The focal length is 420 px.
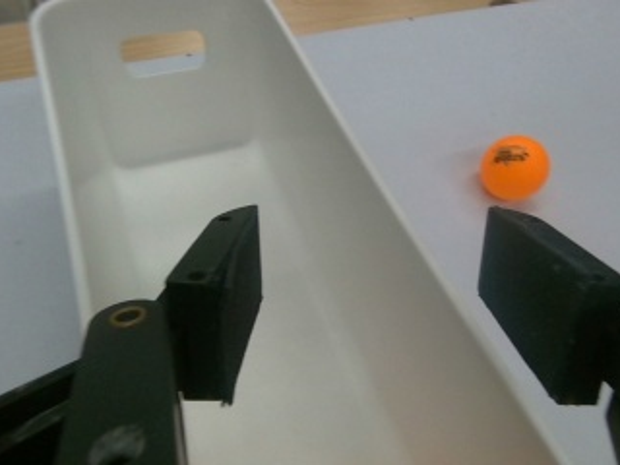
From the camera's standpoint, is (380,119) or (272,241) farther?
(380,119)

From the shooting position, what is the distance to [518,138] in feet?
0.82

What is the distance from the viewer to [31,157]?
25.6 cm

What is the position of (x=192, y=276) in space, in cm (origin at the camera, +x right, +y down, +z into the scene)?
(-2.0, 0.8, 7.4)

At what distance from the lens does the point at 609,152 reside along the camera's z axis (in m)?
0.30

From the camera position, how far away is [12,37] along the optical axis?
13.70 inches

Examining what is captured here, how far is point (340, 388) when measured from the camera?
195 mm

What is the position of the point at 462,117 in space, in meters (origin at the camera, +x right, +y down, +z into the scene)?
(0.115, -0.087, 0.311)

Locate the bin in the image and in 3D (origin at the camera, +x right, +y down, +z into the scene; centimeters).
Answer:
[159,107], at (-8.2, -6.9, 23.5)

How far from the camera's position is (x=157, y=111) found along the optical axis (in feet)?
0.78

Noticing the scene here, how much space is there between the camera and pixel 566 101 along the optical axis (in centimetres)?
33.3

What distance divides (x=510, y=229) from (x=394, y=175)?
18.5 cm

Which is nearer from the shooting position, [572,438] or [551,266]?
[551,266]

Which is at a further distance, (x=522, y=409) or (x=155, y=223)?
(x=155, y=223)

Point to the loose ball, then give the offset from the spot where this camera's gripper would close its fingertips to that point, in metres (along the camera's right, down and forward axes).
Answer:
(514, 167), offset (0.105, -0.040, 0.130)

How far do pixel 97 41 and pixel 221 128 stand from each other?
0.08 m

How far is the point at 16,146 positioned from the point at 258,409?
0.21 metres

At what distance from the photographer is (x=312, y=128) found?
0.599ft

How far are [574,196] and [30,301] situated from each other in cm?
32.7
